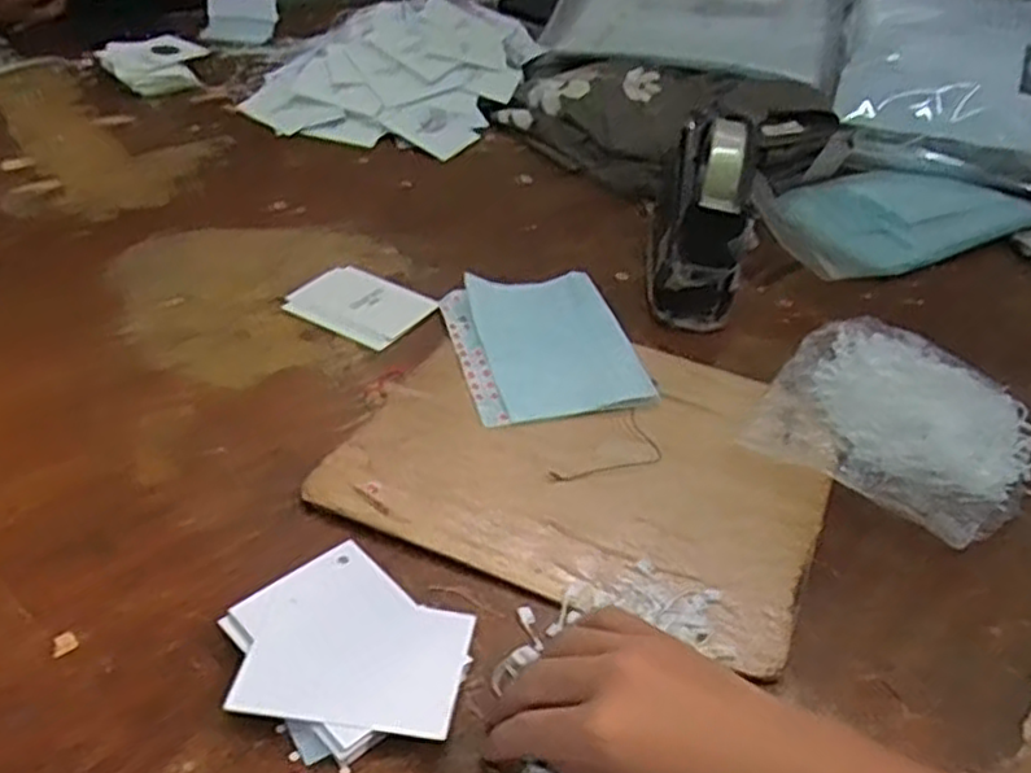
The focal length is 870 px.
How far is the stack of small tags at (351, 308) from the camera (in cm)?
65.5
